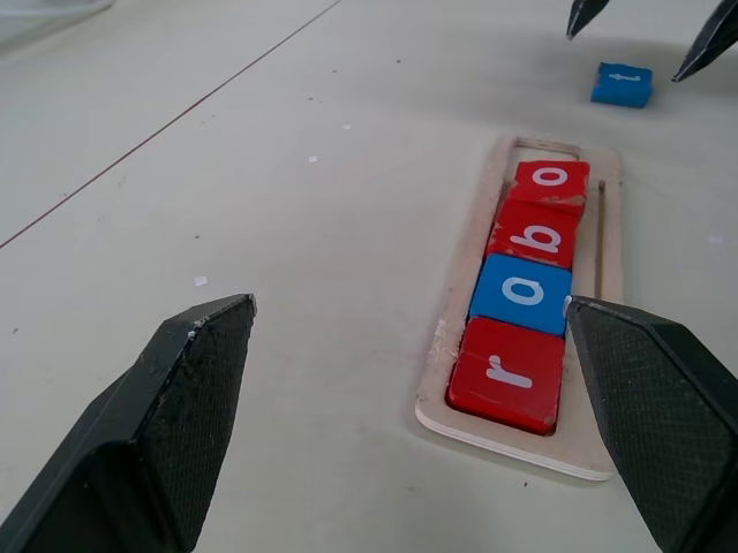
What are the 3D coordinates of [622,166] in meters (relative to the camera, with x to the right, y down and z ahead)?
(0.121, -0.054, 0.215)

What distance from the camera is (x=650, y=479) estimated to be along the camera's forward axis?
2.84 inches

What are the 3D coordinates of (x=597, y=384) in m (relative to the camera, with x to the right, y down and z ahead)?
(0.046, 0.021, 0.090)

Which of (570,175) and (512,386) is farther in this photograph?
(570,175)

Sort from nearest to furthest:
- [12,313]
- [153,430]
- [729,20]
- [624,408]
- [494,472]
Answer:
[153,430] < [624,408] < [494,472] < [12,313] < [729,20]

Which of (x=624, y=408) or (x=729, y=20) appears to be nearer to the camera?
(x=624, y=408)

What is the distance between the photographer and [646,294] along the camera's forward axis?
0.168 m

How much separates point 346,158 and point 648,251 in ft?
0.474

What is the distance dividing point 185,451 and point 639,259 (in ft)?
0.588

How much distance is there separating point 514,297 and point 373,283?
0.177 feet

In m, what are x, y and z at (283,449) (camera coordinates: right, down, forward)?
(-0.026, 0.052, 0.138)

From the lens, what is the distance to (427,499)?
5.01 inches

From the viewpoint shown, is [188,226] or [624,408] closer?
[624,408]

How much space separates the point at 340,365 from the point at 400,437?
0.032 meters

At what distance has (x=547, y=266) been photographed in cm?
17.2

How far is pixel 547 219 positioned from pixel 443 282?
5.2cm

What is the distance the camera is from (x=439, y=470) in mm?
132

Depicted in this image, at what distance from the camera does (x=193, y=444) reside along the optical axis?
70mm

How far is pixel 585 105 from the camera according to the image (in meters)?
0.259

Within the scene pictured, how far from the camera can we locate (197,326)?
0.073m

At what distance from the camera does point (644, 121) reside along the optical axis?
0.246m

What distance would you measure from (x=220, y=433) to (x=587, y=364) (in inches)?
2.92

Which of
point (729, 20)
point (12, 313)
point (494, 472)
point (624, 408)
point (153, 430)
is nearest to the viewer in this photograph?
point (153, 430)
